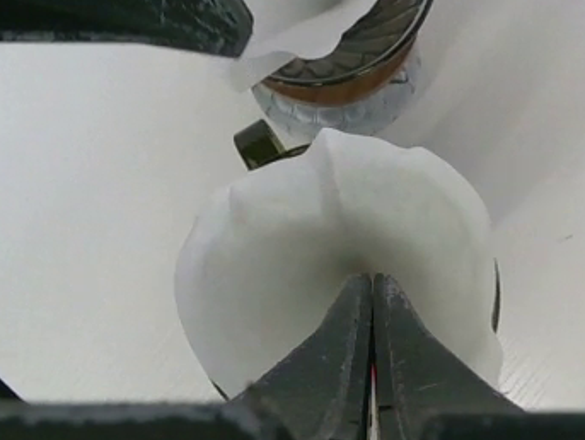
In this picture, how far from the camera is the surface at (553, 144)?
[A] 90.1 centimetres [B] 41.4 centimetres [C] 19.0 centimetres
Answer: [B] 41.4 centimetres
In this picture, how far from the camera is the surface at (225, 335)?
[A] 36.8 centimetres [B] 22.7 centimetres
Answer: [B] 22.7 centimetres
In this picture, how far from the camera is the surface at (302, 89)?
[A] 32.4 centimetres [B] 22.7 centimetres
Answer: [A] 32.4 centimetres
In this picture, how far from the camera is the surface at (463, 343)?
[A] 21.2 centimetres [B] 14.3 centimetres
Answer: [A] 21.2 centimetres
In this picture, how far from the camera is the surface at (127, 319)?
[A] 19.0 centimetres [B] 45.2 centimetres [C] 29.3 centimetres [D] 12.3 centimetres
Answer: [B] 45.2 centimetres
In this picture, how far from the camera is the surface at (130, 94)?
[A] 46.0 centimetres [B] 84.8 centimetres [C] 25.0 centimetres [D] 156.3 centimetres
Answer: [A] 46.0 centimetres
